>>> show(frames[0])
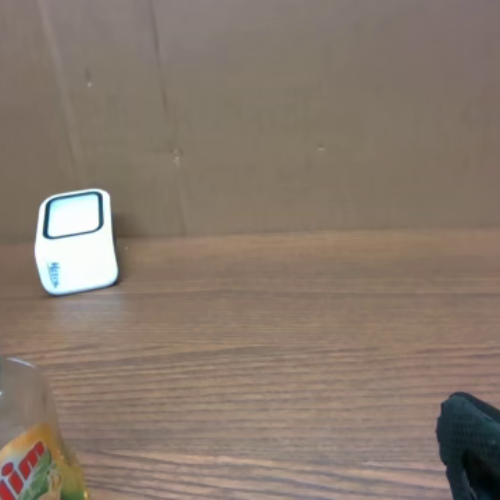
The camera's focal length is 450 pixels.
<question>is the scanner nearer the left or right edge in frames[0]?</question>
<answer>left</answer>
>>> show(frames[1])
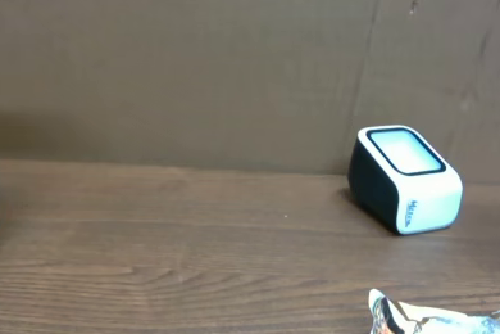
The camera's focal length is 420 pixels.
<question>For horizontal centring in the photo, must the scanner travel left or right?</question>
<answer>left</answer>
